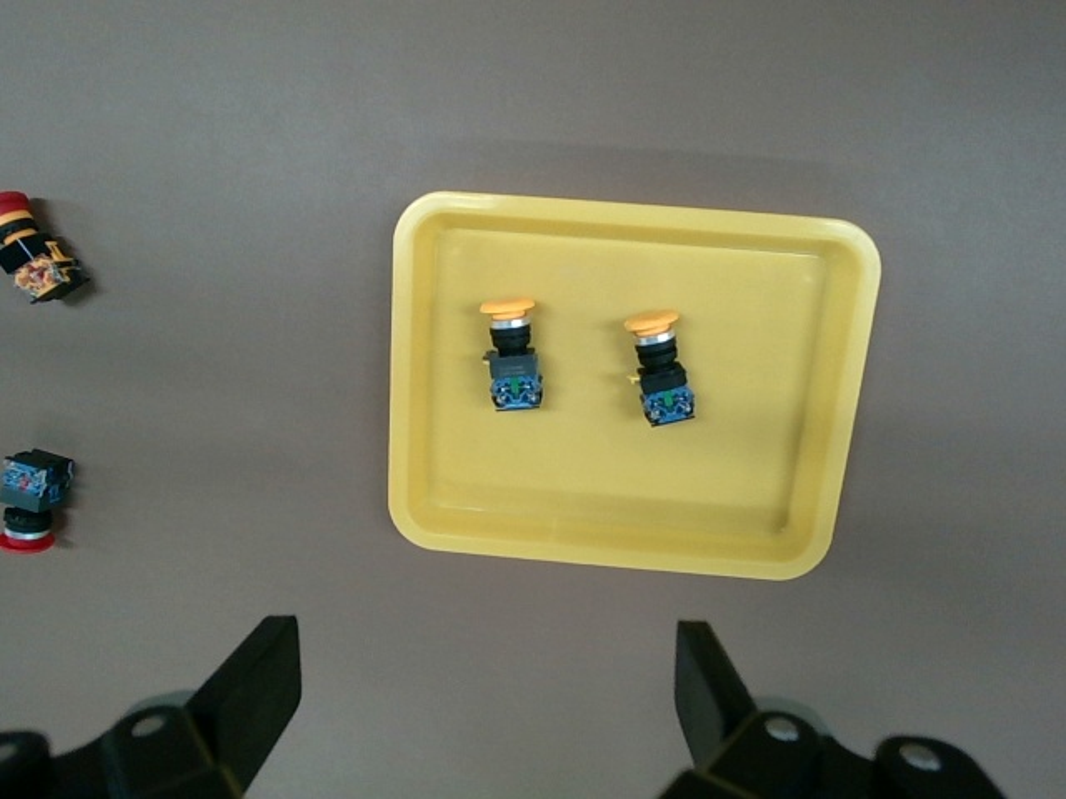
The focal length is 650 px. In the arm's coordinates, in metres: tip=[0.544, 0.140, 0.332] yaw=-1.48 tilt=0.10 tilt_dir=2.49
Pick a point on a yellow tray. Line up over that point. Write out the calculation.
Yellow tray: pixel (730, 490)
Going straight down, the gripper lands at: (549, 396)
Gap right in the picture ≈ 0.140 m
Gap up in the picture ≈ -0.074 m
Picture right, in the arm's axes = (cos(yaw), sin(yaw)) = (cos(-1.48), sin(-1.48)) = (0.091, -0.996)
Picture up, in the arm's axes = (-sin(yaw), cos(yaw)) = (0.996, 0.091)
Move = gap right * picture right + gap up * picture up = 0.140 * (0.091, -0.996) + (-0.074) * (0.996, 0.091) = (-0.061, -0.146) m
New position = tip + move = (0.544, 0.140) + (-0.061, -0.146) = (0.483, -0.006) m
Distance to move = sqrt((-0.061)^2 + (-0.146)^2) = 0.158 m
Lined up before the move (within 0.02 m)? 0.158 >= 0.02, so no
